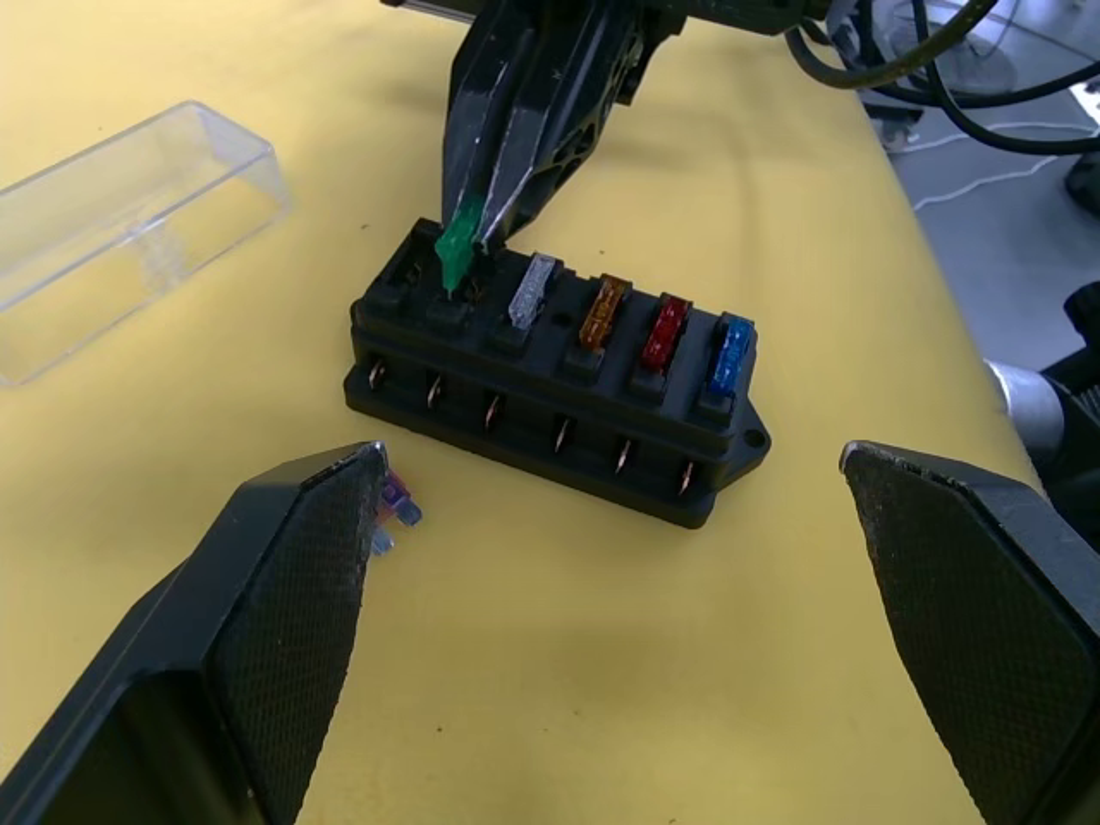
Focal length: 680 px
* **the green fuse camera depth:** 15 centimeters
* **depth to the fuse box:** 16 centimeters
* **grip width for the fuse box:** 5 centimeters
* **3D distance between the green fuse seen at 456,241 and the fuse box seen at 605,387:** 5 centimeters
* **the fuse box measured length:** 11 centimeters
